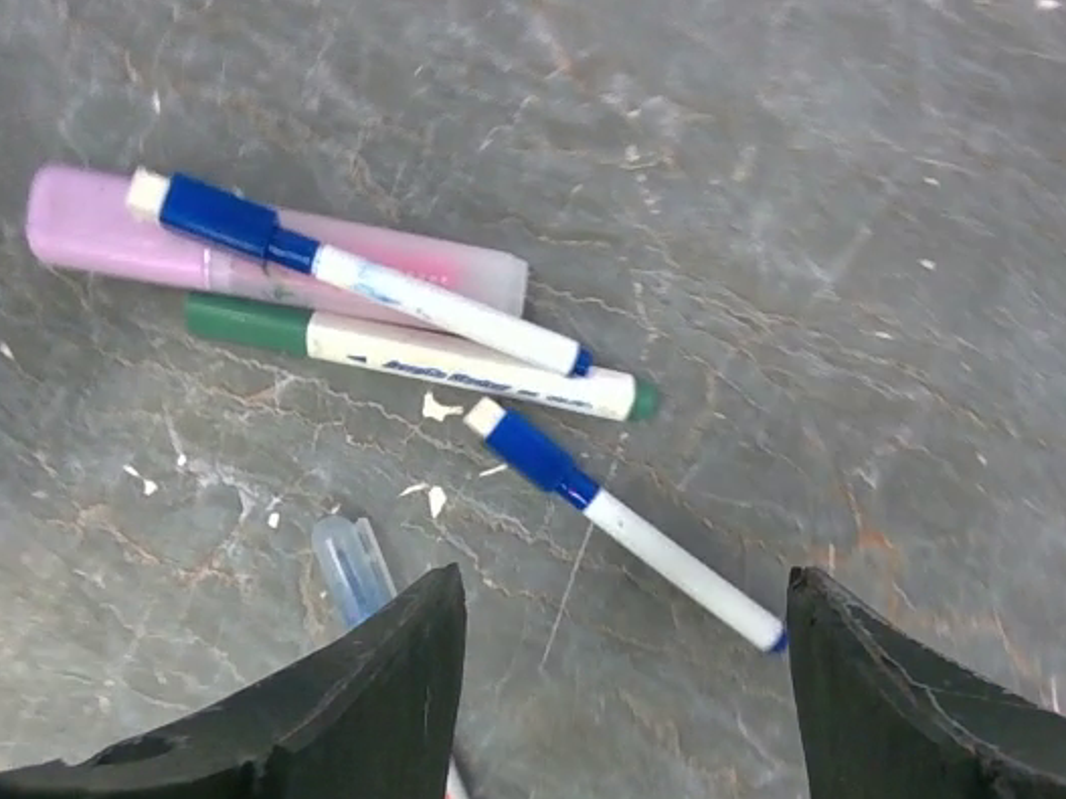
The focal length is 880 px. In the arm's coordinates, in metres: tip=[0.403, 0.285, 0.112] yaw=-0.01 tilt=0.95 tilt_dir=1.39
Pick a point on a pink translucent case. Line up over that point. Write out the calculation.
Pink translucent case: at (87, 215)
Spot straight below the gripper: (549, 560)
Error right in the image: about -0.112 m
Error up in the image: about 0.082 m
Image right, in the arm's axes = (cos(yaw), sin(yaw)) = (cos(-0.01), sin(-0.01)) = (1.000, -0.010)
Image up, in the arm's axes = (-sin(yaw), cos(yaw)) = (0.010, 1.000)
Move = error right * image right + error up * image up = -0.112 * (1.000, -0.010) + 0.082 * (0.010, 1.000) = (-0.111, 0.083) m
Goal = tip + move = (0.403, 0.285) + (-0.111, 0.083) = (0.292, 0.368) m
Distance to move = sqrt((-0.111)^2 + 0.083^2) = 0.139 m
Lined up before the move (within 0.02 m)? 0.139 >= 0.02, so no
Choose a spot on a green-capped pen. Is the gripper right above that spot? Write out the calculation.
Green-capped pen: at (411, 363)
Spot straight below the gripper: (549, 560)
Error right in the image: about -0.039 m
Error up in the image: about 0.052 m
Image right, in the arm's axes = (cos(yaw), sin(yaw)) = (cos(-0.01), sin(-0.01)) = (1.000, -0.010)
Image up, in the arm's axes = (-sin(yaw), cos(yaw)) = (0.010, 1.000)
Move = error right * image right + error up * image up = -0.039 * (1.000, -0.010) + 0.052 * (0.010, 1.000) = (-0.038, 0.052) m
Goal = tip + move = (0.403, 0.285) + (-0.038, 0.052) = (0.365, 0.337) m
Distance to move = sqrt((-0.038)^2 + 0.052^2) = 0.064 m
Lined up (within 0.02 m)? 0.064 >= 0.02, so no
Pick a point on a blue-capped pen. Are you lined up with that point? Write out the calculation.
Blue-capped pen: at (361, 272)
Spot straight below the gripper: (549, 560)
Error right in the image: about -0.050 m
Error up in the image: about 0.071 m
Image right, in the arm's axes = (cos(yaw), sin(yaw)) = (cos(-0.01), sin(-0.01)) = (1.000, -0.010)
Image up, in the arm's axes = (-sin(yaw), cos(yaw)) = (0.010, 1.000)
Move = error right * image right + error up * image up = -0.050 * (1.000, -0.010) + 0.071 * (0.010, 1.000) = (-0.049, 0.071) m
Goal = tip + move = (0.403, 0.285) + (-0.049, 0.071) = (0.354, 0.356) m
Distance to move = sqrt((-0.049)^2 + 0.071^2) = 0.086 m
Lined up (within 0.02 m)? 0.086 >= 0.02, so no
